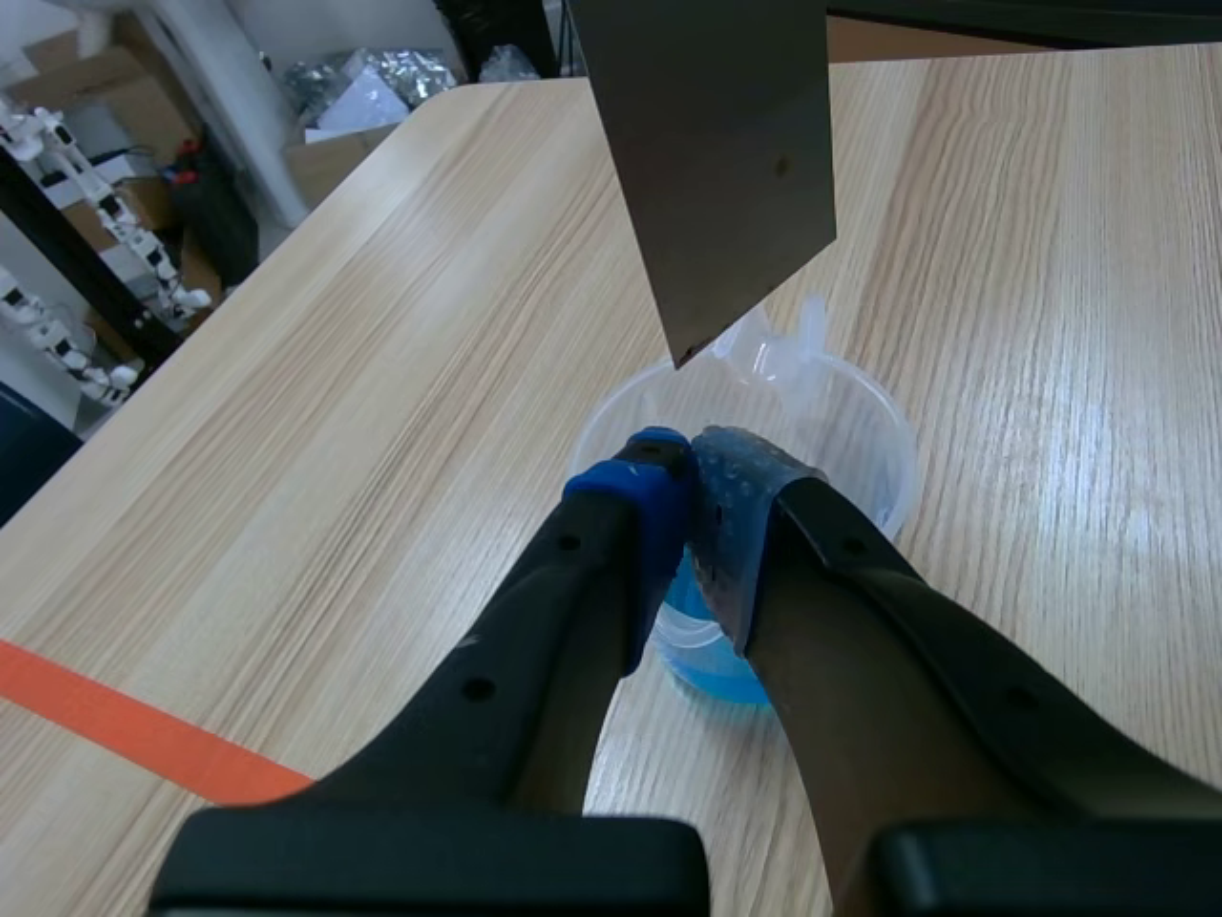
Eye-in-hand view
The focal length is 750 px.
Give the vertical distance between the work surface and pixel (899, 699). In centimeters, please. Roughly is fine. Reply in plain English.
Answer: It's 17 cm up.
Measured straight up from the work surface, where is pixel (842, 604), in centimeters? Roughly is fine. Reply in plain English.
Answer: Its height is 16 cm.
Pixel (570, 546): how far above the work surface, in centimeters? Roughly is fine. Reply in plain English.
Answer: It's 17 cm up.
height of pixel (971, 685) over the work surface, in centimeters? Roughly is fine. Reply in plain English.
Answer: Its height is 17 cm.
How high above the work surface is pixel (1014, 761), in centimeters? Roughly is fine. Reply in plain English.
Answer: It's 18 cm up.
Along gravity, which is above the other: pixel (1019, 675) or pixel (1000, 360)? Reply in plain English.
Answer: It's pixel (1019, 675).
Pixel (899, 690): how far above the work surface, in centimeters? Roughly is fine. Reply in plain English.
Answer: It's 17 cm up.
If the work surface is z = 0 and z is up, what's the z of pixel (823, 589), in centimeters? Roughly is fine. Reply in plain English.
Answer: Its height is 16 cm.
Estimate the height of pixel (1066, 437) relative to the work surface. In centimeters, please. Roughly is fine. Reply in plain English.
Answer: It's 0 cm up.
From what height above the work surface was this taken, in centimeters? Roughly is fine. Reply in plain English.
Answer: It's 24 cm up.
